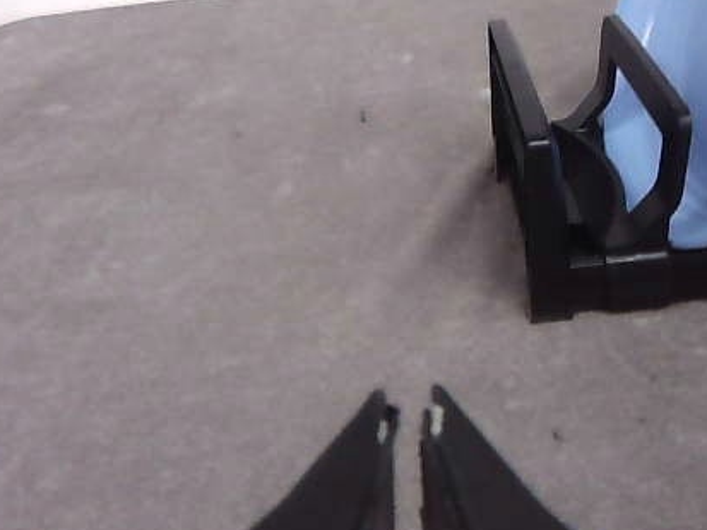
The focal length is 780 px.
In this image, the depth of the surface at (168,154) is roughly 458 millimetres.
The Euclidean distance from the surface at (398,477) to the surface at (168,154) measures 378 millimetres.
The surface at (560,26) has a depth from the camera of 527 millimetres.
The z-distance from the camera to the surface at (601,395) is 264 millimetres.
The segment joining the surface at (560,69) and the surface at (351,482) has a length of 426 millimetres.
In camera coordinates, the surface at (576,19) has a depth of 532 millimetres.
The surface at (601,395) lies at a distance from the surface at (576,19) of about 353 millimetres.
